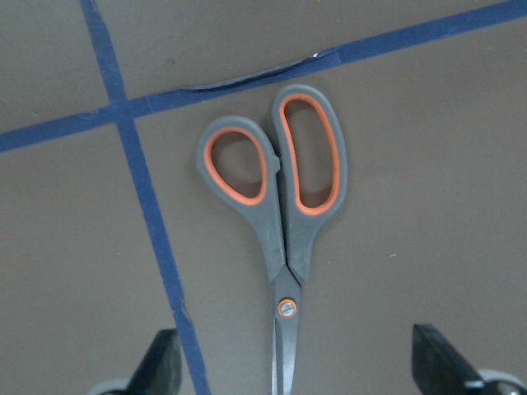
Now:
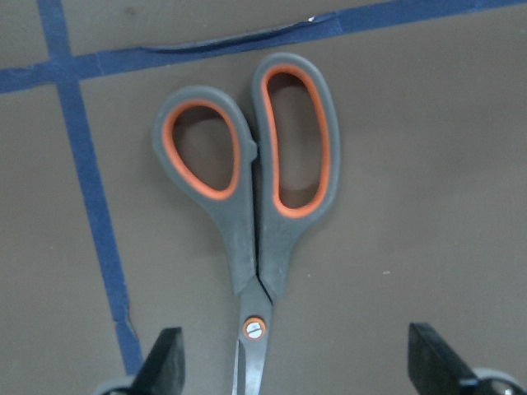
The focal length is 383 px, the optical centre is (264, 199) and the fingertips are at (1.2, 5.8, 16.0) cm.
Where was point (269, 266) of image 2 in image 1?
[296, 256]
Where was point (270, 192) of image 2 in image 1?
[292, 195]
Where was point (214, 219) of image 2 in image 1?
[249, 220]
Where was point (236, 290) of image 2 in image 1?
[271, 278]
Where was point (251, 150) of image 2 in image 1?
[275, 163]
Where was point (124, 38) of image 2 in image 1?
[168, 82]
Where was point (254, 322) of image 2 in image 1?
[287, 303]
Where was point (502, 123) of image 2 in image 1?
[480, 125]
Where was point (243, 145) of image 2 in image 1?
[268, 160]
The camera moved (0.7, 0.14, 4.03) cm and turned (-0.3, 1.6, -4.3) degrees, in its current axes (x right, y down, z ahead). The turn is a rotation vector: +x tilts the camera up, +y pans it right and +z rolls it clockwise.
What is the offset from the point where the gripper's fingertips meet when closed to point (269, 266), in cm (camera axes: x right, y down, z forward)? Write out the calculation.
In image 1: (296, 256)
Lens distortion: small
Corrected for the turn = (296, 256) rotated by (0.3, -1.6, 4.3) degrees = (281, 256)
Shift in x = 281 - 269 = 12 px
Pixels from centre = 281 - 264 = 17 px
Depth = (focal length * move right - pixels from centre * move ahead) / shift = (383 * 0.7 - 17 * 4.03) / 12 = (268.1 - 68.51) / 12 = 199.59 / 12 = 16.6 cm
Right of the camera = (x - centre x) * depth / focal length = (269 - 264) * 16.6 / 383 = 0.2 cm
Down from the camera = (y - centre y) * depth / focal length = (266 - 199) * 16.6 / 383 = 2.9 cm
Offset = (right, down, depth) - fingertips = (0.2, 2.9, 16.6) - (1.2, 5.8, 16.0) = (-1.0, -2.9, 0.6) cm
Would the fingertips close on that exact spot? no
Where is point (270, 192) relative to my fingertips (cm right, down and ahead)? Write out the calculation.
In image 1: (292, 195)
Lens distortion: small
Corrected for the turn = (292, 195) rotated by (0.3, -1.6, 4.3) degrees = (282, 195)
Shift in x = 282 - 270 = 12 px
Pixels from centre = 282 - 264 = 18 px
Depth = (focal length * move right - pixels from centre * move ahead) / shift = (383 * 0.7 - 18 * 4.03) / 12 = (268.1 - 72.54) / 12 = 195.56 / 12 = 16.3 cm
Right of the camera = (x - centre x) * depth / focal length = (270 - 264) * 16.3 / 383 = 0.3 cm
Down from the camera = (y - centre y) * depth / focal length = (192 - 199) * 16.3 / 383 = -0.3 cm
Offset = (right, down, depth) - fingertips = (0.3, -0.3, 16.3) - (1.2, 5.8, 16.0) = (-0.9, -6.1, 0.3) cm
Would the fingertips close on that exact spot? no
